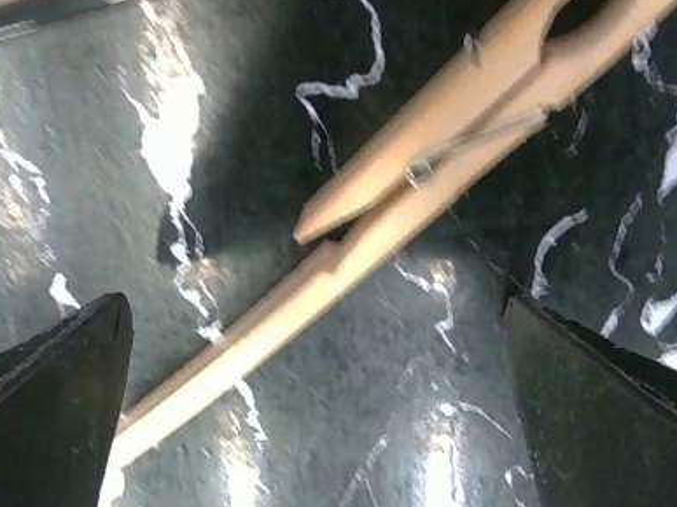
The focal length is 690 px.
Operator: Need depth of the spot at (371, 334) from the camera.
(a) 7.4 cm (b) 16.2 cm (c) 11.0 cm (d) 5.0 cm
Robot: b
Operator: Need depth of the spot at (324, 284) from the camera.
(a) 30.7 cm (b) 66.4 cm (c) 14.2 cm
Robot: c
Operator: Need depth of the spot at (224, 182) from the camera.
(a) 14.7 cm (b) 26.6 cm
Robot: a
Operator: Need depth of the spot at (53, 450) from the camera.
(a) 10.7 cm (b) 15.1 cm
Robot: a
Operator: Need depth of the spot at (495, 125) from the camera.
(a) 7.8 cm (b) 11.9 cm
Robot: b
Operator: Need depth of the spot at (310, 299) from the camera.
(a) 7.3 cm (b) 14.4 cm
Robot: b
